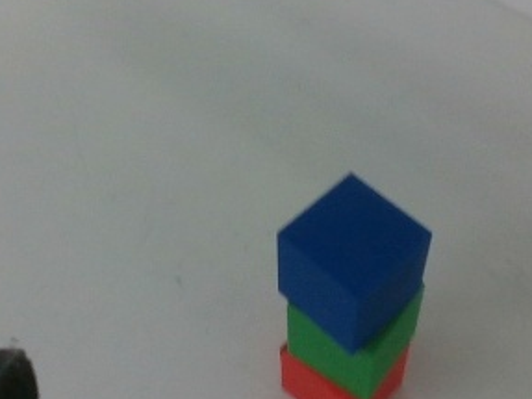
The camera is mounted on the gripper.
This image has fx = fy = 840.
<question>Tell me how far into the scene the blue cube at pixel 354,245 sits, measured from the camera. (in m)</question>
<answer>Close to 0.369m.</answer>
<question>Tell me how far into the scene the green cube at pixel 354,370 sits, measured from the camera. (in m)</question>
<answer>Close to 0.407m.</answer>
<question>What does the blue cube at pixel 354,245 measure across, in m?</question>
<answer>Best guess: 0.066m.</answer>
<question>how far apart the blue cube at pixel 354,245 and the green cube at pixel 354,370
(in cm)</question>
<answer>Close to 7.3cm.</answer>
